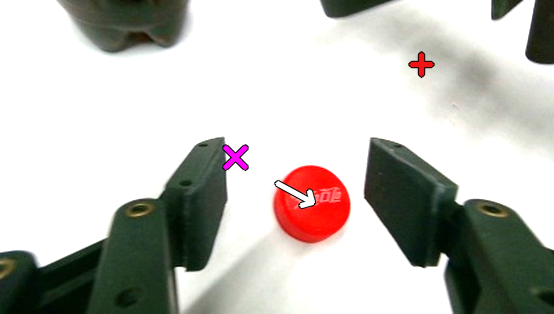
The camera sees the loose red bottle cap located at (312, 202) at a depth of 11.2cm.
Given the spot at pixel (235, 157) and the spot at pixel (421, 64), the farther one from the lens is the spot at pixel (421, 64).
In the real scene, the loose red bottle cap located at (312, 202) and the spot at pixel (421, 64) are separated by 12.7cm, point to point.
